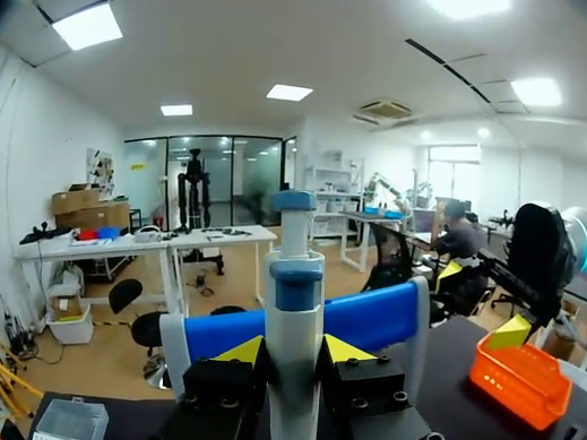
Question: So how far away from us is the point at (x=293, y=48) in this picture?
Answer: 208.4 cm.

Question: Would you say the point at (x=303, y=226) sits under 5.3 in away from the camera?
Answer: Yes.

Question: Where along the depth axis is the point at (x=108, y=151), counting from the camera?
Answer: 356.0 cm.

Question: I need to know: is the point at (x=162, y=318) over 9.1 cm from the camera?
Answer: Yes.

